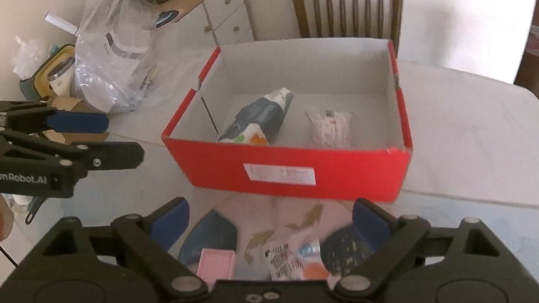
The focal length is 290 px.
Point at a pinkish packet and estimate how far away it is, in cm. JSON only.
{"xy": [330, 124], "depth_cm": 37.4}
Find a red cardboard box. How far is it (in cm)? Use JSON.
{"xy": [317, 168], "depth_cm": 29.6}
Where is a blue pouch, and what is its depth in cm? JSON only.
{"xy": [213, 237], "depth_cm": 34.5}
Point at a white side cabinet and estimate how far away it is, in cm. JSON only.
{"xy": [221, 14], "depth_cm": 106.7}
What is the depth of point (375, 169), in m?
0.277
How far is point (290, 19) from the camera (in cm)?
123.6
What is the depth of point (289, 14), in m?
1.218
